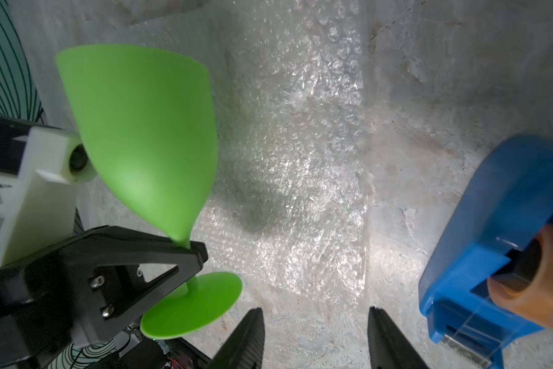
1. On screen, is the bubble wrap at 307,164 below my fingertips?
No
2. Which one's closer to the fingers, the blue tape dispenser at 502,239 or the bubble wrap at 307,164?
The blue tape dispenser
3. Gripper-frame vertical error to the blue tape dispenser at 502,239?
2.8 cm up
